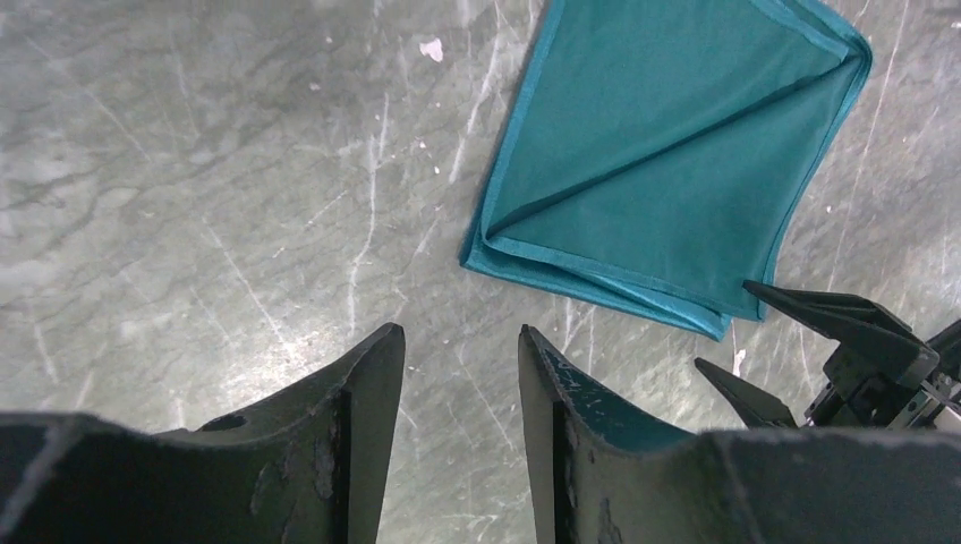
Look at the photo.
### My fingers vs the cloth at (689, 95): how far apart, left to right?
14.3 centimetres to the right

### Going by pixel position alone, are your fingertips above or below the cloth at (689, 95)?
below

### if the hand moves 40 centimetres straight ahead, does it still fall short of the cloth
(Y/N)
N

